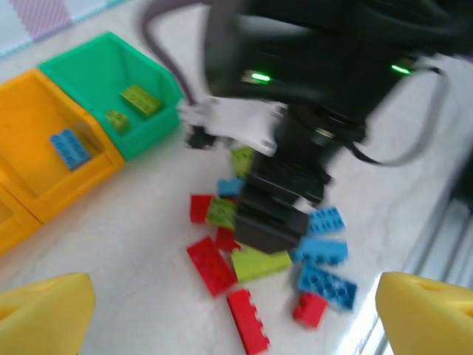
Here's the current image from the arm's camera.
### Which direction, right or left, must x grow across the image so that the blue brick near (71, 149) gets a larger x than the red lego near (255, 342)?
left

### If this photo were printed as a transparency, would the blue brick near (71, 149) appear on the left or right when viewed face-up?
left

